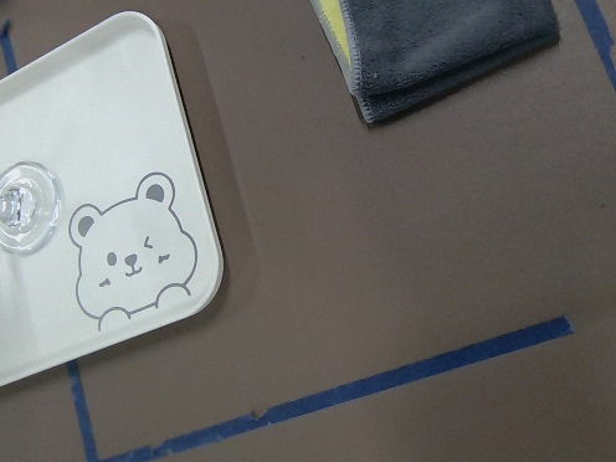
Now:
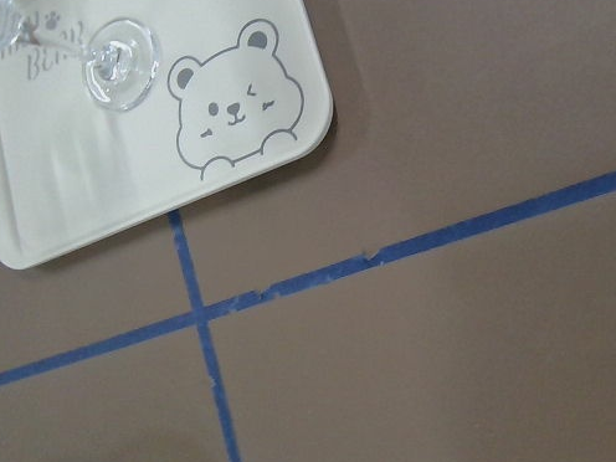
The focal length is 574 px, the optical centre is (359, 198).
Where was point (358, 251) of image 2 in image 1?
[247, 410]
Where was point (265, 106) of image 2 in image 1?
[160, 259]
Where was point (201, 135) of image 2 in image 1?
[100, 285]
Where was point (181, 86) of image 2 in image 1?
[82, 233]
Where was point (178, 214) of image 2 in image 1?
[75, 363]
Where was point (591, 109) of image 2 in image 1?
[459, 280]
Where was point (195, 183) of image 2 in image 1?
[93, 333]
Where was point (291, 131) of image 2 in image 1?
[184, 285]
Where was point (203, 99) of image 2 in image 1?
[102, 248]
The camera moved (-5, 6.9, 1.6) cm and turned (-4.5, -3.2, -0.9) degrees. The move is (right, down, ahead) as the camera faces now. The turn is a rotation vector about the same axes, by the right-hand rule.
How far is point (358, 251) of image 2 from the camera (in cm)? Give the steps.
Same point in image 1: (247, 410)
Lens distortion: small
Corrected for the turn = (247, 410) rotated by (4.5, 3.2, 0.9) degrees = (279, 357)
Disparity in y = 357 - 251 = 106 px
Pixels from centre = 357 - 198 = 159 px
Depth = (focal length * move down - pixels from centre * move ahead) / disparity = (574 * 6.9 - 159 * 1.6) / 106 = (3960.6 - 254.4) / 106 = 3706.2 / 106 = 35.0 cm
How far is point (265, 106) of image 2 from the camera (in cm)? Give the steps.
Same point in image 1: (160, 259)
Lens distortion: small
Corrected for the turn = (160, 259) rotated by (4.5, 3.2, 0.9) degrees = (196, 210)
Disparity in y = 210 - 106 = 104 px
Pixels from centre = 210 - 198 = 12 px
Depth = (focal length * move down - pixels from centre * move ahead) / disparity = (574 * 6.9 - 12 * 1.6) / 104 = (3960.6 - 19.2) / 104 = 3941.4 / 104 = 37.9 cm
